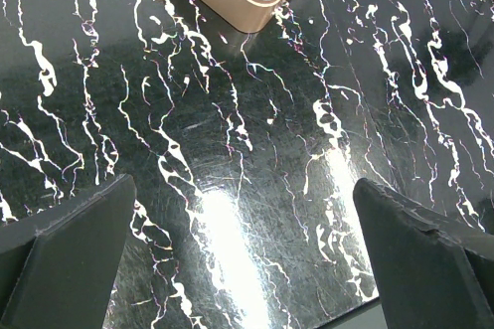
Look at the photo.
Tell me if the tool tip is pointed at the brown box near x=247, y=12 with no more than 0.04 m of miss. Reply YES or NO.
NO
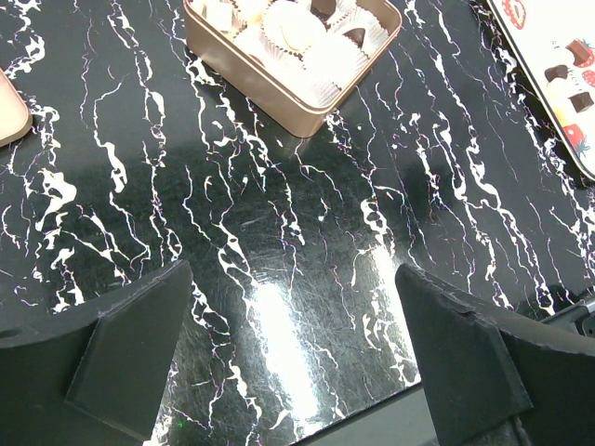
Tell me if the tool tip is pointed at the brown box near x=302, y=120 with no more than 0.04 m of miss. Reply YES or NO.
NO
